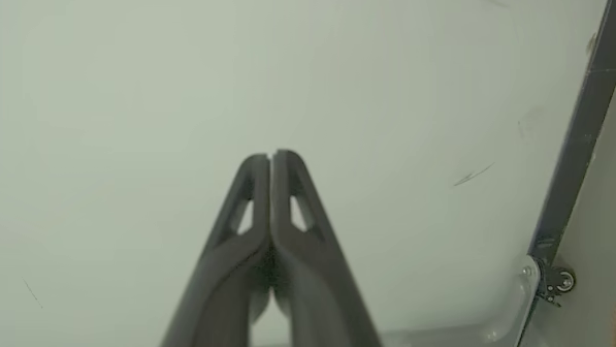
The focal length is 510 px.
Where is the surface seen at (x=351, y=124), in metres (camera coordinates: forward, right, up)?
(0.656, 0.053, 0.062)

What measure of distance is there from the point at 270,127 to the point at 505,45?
290 millimetres

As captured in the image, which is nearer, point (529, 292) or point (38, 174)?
point (38, 174)

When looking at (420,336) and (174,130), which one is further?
(420,336)

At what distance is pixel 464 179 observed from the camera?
748 millimetres

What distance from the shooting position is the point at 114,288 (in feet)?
2.543

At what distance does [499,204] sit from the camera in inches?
31.11

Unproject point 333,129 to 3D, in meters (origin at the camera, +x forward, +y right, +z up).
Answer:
(0.656, 0.032, 0.056)

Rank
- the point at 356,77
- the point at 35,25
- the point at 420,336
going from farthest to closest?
the point at 420,336
the point at 356,77
the point at 35,25

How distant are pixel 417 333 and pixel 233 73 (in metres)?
0.600

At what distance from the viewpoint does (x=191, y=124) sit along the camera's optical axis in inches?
24.16

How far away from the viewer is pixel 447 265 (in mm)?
859

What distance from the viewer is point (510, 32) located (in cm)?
61.2

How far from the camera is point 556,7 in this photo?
1.975 feet

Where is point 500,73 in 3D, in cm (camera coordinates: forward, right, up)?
(64.6, 23.1, 12.1)

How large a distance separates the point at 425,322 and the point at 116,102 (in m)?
0.665

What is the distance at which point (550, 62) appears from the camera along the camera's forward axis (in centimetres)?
64.9

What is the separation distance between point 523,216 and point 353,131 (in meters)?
0.326

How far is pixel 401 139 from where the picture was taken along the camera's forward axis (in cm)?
68.6

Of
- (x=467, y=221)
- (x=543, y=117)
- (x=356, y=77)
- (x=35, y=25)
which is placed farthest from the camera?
(x=467, y=221)

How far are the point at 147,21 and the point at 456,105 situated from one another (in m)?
0.389

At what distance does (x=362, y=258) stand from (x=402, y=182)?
0.505 ft

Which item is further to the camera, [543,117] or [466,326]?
[466,326]
